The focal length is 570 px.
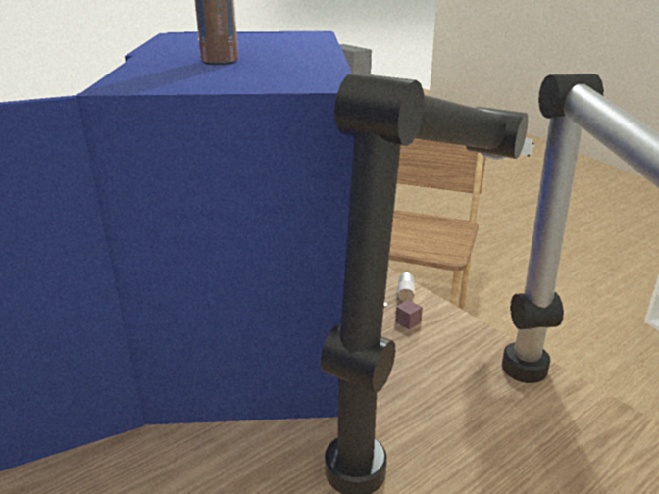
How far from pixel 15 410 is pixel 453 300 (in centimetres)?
171.6

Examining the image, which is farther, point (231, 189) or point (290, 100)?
point (231, 189)

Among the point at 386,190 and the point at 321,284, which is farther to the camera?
the point at 321,284

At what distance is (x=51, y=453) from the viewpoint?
0.80m

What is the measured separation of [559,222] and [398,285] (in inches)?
15.85

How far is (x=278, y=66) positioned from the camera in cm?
78.1

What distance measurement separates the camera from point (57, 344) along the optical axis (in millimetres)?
734

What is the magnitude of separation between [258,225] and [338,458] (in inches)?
12.74

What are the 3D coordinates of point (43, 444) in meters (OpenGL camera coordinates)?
(-0.392, -0.271, -0.788)

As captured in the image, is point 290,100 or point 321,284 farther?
point 321,284

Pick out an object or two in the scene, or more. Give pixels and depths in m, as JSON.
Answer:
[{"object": "cube", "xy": [408, 314], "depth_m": 1.050}, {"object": "battery", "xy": [405, 287], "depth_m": 1.131}]

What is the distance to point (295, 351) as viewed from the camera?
805 millimetres

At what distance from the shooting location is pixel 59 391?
2.506 feet

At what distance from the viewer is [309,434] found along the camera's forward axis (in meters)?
0.84

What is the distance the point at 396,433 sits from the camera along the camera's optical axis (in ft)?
2.75

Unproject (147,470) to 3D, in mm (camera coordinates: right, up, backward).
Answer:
(-247, -305, -780)

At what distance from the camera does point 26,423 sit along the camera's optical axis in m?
0.76

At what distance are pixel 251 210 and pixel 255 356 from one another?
0.23m
